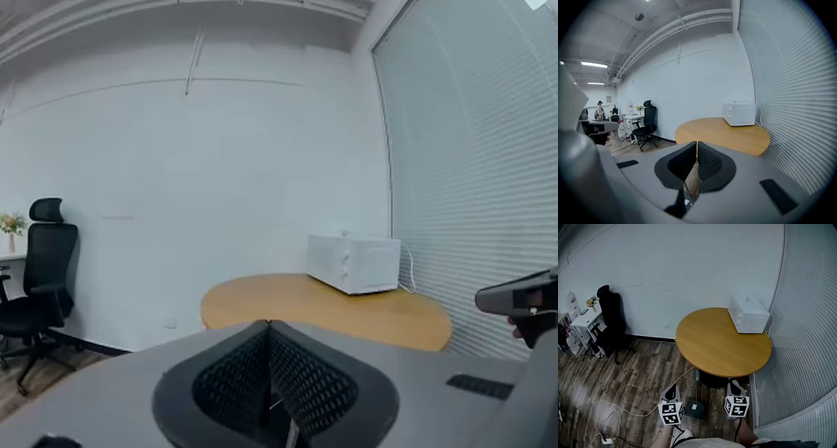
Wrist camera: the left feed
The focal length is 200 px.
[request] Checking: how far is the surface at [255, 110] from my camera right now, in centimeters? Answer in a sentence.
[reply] The depth of the surface at [255, 110] is 122.2 centimeters.
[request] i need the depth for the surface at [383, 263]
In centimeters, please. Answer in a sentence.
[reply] The surface at [383, 263] appears at a camera distance of 81.0 centimeters.
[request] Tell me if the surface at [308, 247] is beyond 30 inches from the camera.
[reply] yes
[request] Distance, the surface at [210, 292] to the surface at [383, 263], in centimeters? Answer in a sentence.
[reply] The straight-line distance between the surface at [210, 292] and the surface at [383, 263] is 74.5 centimeters.
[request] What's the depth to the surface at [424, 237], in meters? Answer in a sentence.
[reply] The surface at [424, 237] appears at a camera distance of 0.850 meters.
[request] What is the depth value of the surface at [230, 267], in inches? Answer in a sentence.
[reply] The surface at [230, 267] sits 46.1 inches from the camera.
